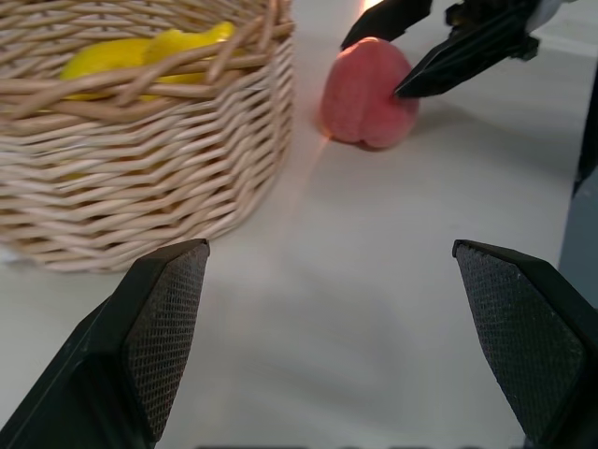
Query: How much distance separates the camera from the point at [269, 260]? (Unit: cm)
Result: It's about 20.3 centimeters away.
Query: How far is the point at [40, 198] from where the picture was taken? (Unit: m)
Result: It's roughly 0.148 meters from the lens.
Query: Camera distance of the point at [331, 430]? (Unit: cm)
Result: 14.6 centimeters, roughly.
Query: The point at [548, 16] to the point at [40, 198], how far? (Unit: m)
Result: That's roughly 0.284 meters.
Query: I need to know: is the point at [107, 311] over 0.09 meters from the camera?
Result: No
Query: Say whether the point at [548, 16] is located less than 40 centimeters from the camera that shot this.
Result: Yes
